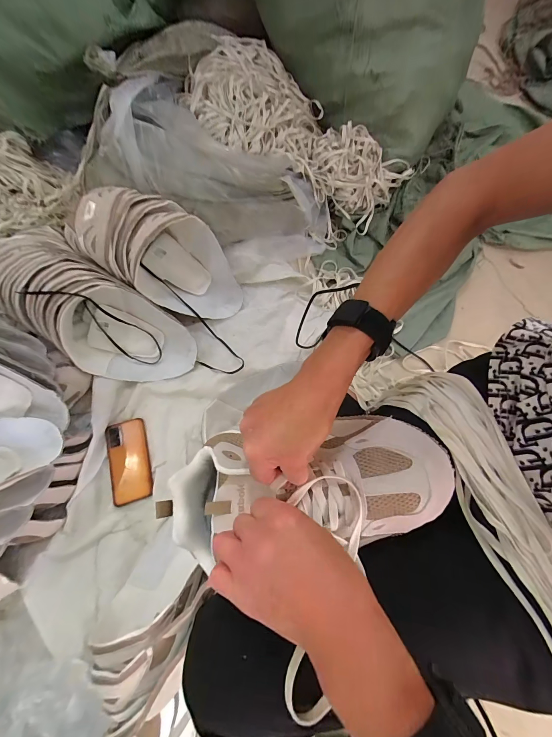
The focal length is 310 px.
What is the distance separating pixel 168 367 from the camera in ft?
2.391

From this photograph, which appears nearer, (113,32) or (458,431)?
(458,431)

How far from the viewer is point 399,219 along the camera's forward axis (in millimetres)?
784

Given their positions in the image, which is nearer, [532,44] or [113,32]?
[113,32]

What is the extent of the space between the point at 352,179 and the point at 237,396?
0.604 m

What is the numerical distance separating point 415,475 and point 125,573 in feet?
1.896

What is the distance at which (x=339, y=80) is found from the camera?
66.3 cm

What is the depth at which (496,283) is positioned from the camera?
28.63 inches

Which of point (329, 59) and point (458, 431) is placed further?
point (329, 59)

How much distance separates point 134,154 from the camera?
682 mm

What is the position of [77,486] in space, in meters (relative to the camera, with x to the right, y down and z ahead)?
(-0.369, 0.222, 0.627)

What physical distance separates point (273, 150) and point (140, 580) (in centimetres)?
95.0

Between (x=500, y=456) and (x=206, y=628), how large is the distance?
0.313 metres

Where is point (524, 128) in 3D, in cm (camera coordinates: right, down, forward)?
(85.5, -81.8, 96.8)

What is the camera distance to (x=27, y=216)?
2.404ft

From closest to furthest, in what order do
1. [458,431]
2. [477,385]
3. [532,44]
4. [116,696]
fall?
[458,431] → [477,385] → [116,696] → [532,44]

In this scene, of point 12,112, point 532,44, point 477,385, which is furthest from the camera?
point 532,44

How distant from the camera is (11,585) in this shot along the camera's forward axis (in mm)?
547

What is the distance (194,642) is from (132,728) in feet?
0.885

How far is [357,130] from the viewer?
73.3 centimetres

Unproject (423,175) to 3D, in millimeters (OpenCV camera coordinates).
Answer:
(450, -576, 878)

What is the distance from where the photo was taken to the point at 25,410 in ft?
1.981

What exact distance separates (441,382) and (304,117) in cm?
79.6
